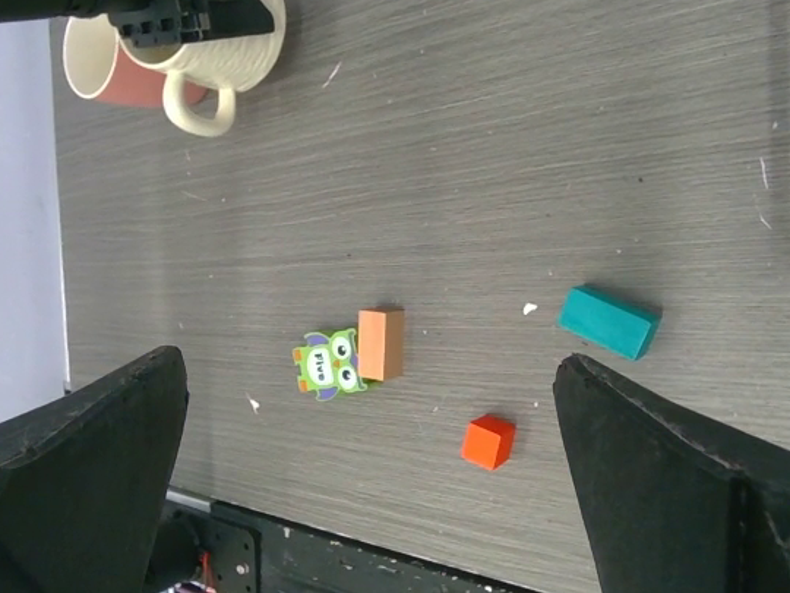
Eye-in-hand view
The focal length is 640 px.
**which way does the teal block at (606, 319) need to move to get to the handle? left or right?**
left

**Considering only the vertical axis of the image, is the teal block at (606, 319) down or up from the handle?**
down

